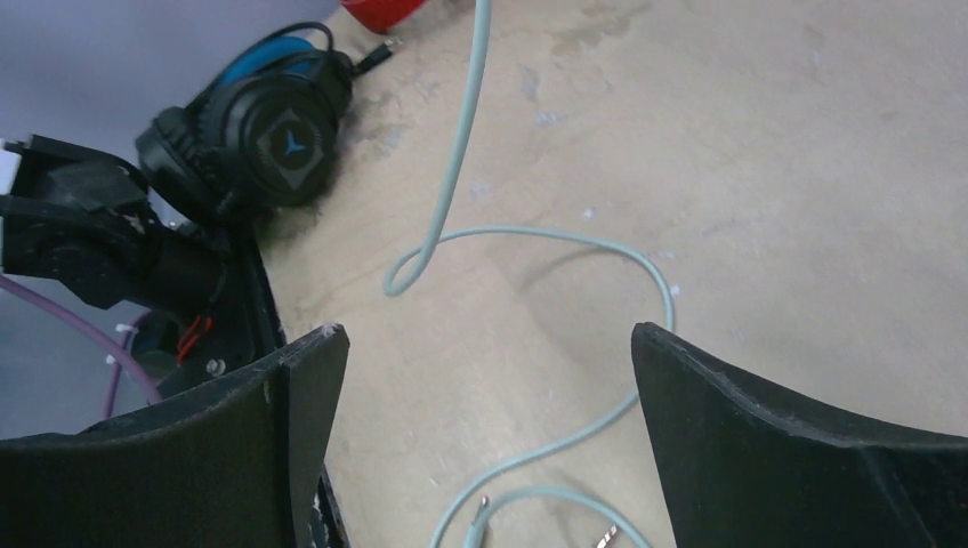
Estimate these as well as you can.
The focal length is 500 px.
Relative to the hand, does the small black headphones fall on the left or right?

left

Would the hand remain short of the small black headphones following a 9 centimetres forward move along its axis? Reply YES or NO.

YES

